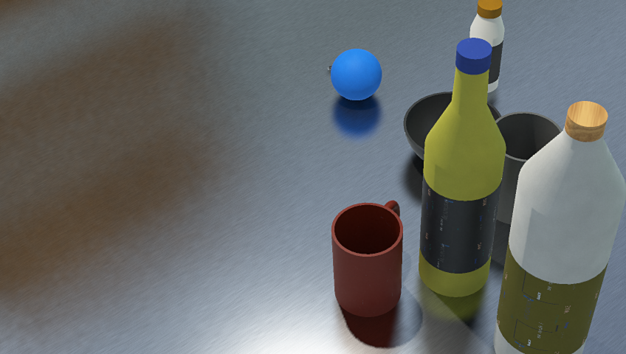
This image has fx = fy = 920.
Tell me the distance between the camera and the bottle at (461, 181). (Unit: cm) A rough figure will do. approximately 85 centimetres
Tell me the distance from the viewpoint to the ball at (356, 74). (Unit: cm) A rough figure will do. approximately 116 centimetres
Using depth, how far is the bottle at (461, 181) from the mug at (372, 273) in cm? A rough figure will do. approximately 13 centimetres
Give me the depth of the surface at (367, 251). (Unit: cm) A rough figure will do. approximately 99 centimetres
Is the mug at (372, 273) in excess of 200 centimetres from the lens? no
